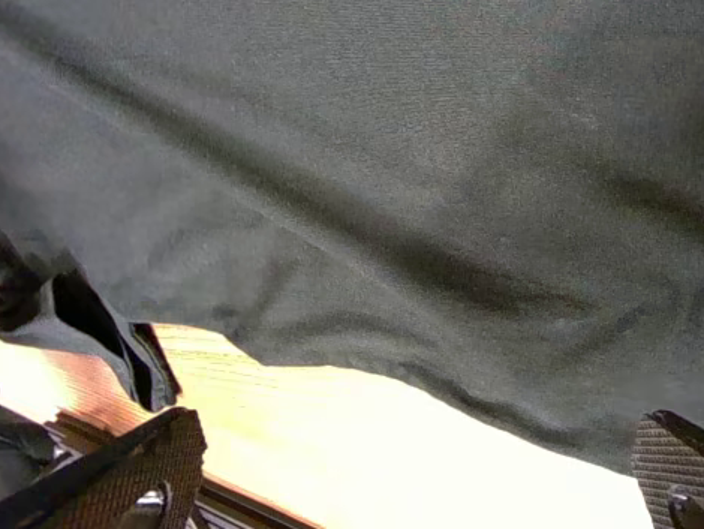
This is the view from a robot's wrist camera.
In the image from the wrist camera, what shift lines the gripper up on the garment near x=528, y=200? Answer: About 1.4 in right and 0.9 in up.
With 2 in more along my pointing direction, would I still be short of the garment near x=528, y=200? Write 1 for yes and 0 for no. Answer: 1
